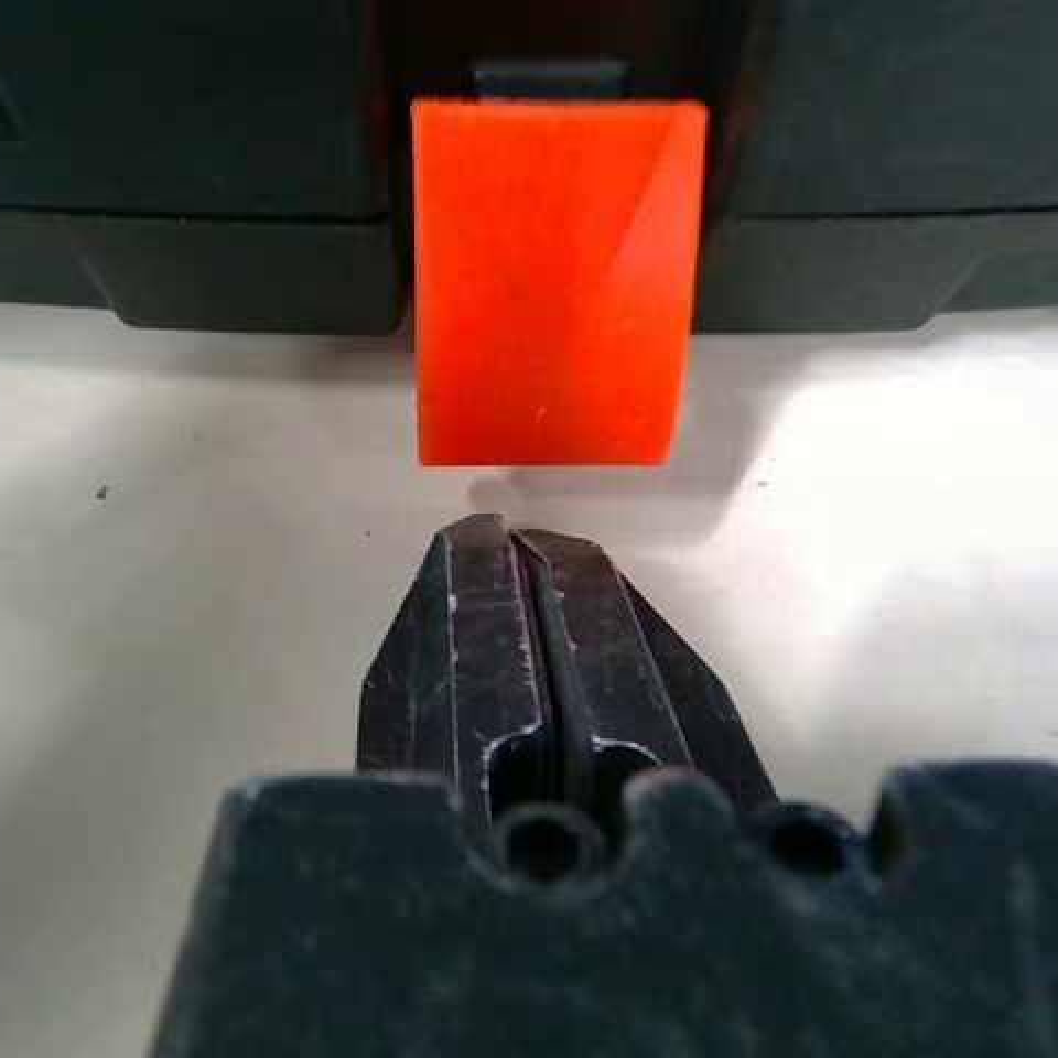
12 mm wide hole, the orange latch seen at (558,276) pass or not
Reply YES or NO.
NO

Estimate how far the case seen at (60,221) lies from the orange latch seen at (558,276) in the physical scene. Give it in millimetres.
~57 mm

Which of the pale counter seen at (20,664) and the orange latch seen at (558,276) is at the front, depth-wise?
the orange latch

